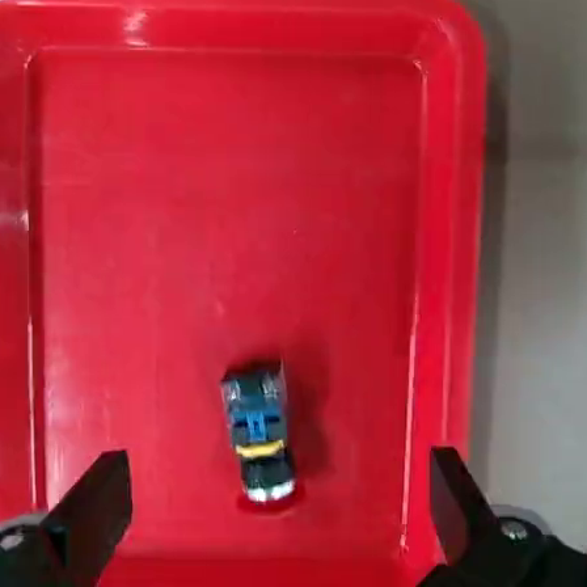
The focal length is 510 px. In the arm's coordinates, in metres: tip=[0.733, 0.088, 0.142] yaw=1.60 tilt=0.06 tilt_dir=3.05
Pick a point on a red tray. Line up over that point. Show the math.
Red tray: at (210, 174)
Where the gripper would land: (296, 358)
Offset right in the image ~ -0.046 m
Offset up in the image ~ 0.102 m
Image right, in the arm's axes = (cos(yaw), sin(yaw)) = (cos(1.60), sin(1.60)) = (-0.029, 1.000)
Image up, in the arm's axes = (-sin(yaw), cos(yaw)) = (-1.000, -0.029)
Move = offset right * image right + offset up * image up = -0.046 * (-0.029, 1.000) + 0.102 * (-1.000, -0.029) = (-0.101, -0.049) m
Target = tip + move = (0.733, 0.088) + (-0.101, -0.049) = (0.632, 0.039) m
Length of the move = sqrt((-0.101)**2 + (-0.049)**2) = 0.112 m
Lined up to begin with (within 0.02 m)? 0.112 >= 0.02, so no
